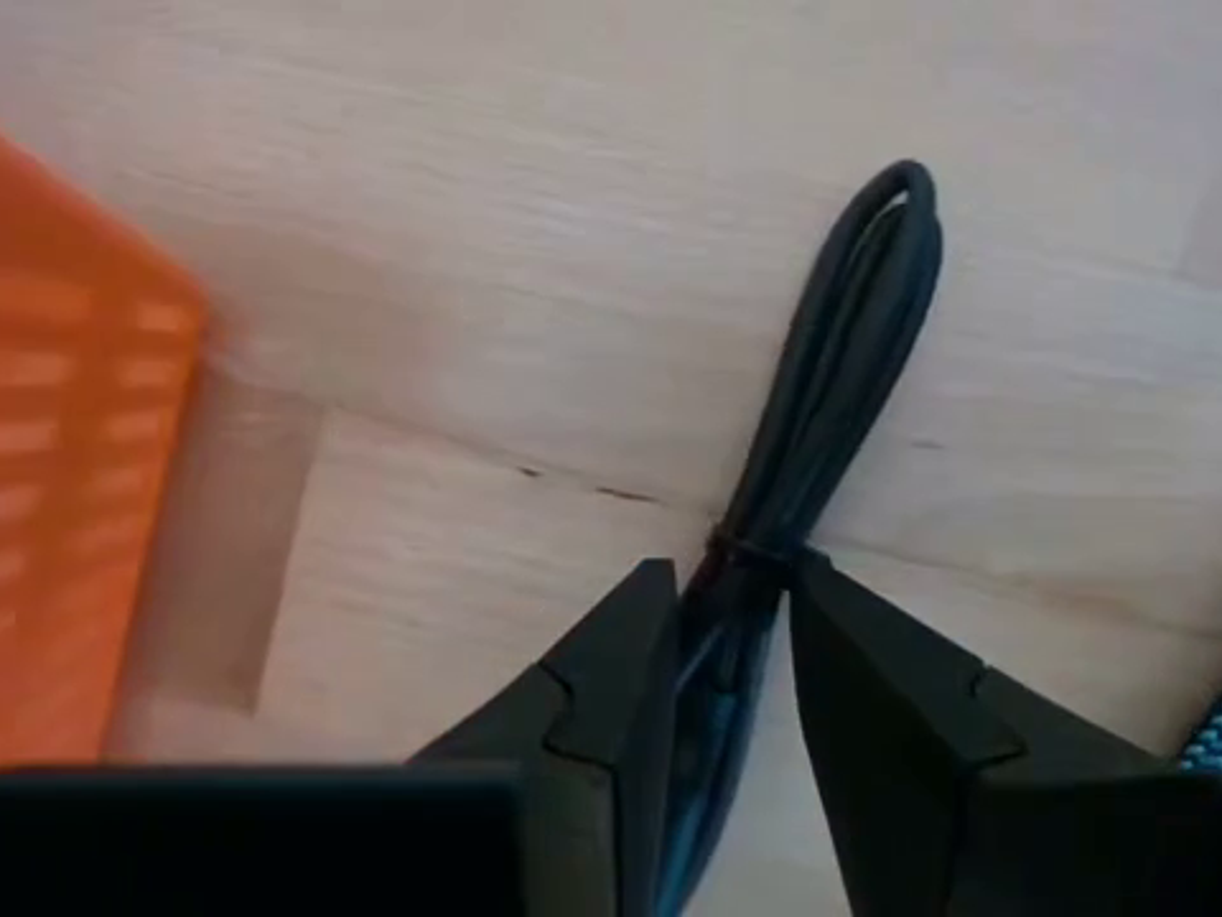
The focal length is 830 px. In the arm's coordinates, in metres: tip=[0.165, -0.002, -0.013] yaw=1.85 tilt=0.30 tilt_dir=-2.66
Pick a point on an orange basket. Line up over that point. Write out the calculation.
Orange basket: pixel (24, 309)
Going straight down, the gripper lands at: (743, 593)
Error right in the image ≈ -0.068 m
Error up in the image ≈ 0.033 m
Image right, in the arm's axes = (cos(yaw), sin(yaw)) = (cos(1.85), sin(1.85)) = (-0.276, 0.961)
Image up, in the arm's axes = (-sin(yaw), cos(yaw)) = (-0.961, -0.276)
Move = error right × image right + error up × image up = -0.068 × (-0.276, 0.961) + 0.033 × (-0.961, -0.276) = (-0.013, -0.074) m
Target = tip + move = (0.165, -0.002) + (-0.013, -0.074) = (0.152, -0.076) m
Length of the move = √((-0.013)² + (-0.074)²) = 0.075 m
Already lined up (within 0.02 m)? 0.075 ≥ 0.02, so no
